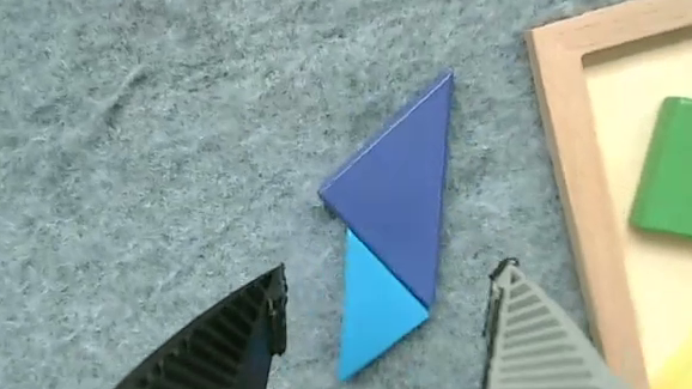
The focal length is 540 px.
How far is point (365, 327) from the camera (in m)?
0.155
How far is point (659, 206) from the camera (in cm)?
13.7
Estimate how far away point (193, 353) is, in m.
0.098
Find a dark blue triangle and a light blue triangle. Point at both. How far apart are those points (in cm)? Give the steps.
Dark blue triangle: at (400, 187), depth ≈ 14.5 cm
Light blue triangle: at (372, 309), depth ≈ 15.4 cm
Difference in the image plane ≈ 3.5 cm
Depth difference = 15.4 − 14.5 = 0.9 cm
Distance = √(difference in the image plane² + depth difference²) = √(3.5² + 0.9²) = 3.6 cm
